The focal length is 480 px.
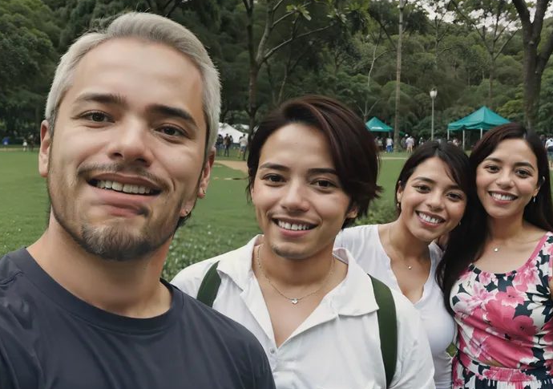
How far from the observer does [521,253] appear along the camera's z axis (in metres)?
2.45

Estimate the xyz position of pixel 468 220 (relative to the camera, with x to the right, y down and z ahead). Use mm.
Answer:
(1067, 143, 2706)

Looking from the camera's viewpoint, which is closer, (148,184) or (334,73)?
(148,184)

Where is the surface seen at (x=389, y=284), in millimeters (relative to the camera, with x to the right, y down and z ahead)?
(573, 457, 2473)

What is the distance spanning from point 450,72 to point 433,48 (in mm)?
2070

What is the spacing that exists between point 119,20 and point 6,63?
809 cm

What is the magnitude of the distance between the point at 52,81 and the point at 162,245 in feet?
2.09

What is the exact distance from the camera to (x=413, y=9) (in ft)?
67.2

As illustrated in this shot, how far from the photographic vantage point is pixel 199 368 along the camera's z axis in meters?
1.17

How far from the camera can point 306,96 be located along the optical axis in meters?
1.85

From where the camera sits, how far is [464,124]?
18.6 metres

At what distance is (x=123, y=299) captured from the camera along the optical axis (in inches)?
46.4

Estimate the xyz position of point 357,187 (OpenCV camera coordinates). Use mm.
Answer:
(301, -27, 1796)

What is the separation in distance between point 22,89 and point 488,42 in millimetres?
25763

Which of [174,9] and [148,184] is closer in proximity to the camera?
[148,184]

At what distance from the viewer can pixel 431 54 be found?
3360 cm

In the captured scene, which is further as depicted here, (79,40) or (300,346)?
(300,346)

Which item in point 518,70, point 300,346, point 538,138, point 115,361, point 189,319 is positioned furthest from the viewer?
point 518,70

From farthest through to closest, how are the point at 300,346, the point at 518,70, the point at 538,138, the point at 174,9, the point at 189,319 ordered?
the point at 518,70
the point at 174,9
the point at 538,138
the point at 300,346
the point at 189,319

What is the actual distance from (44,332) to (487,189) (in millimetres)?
2215

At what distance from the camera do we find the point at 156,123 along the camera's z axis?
1.23 metres

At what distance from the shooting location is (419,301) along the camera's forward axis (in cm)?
242

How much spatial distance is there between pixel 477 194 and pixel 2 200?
381 cm
